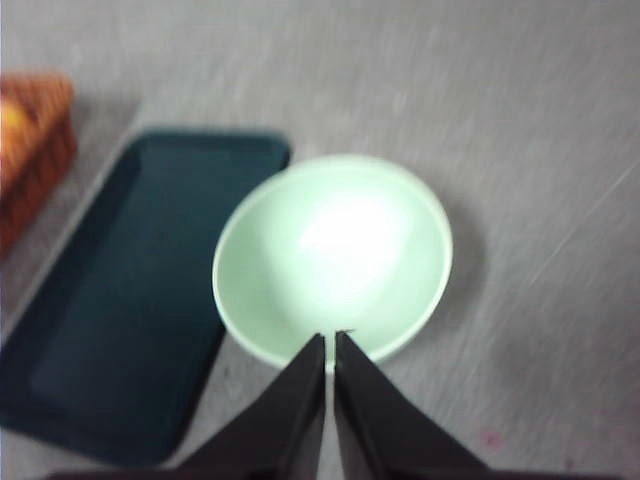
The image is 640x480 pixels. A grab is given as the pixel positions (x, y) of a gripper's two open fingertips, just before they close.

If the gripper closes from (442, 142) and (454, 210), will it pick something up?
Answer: No

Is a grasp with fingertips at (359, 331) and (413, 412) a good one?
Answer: Yes

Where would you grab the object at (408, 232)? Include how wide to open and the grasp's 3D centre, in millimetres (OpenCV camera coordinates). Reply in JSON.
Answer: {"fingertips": [[212, 312], [277, 291]], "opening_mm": 42, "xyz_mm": [-52, 39, 279]}

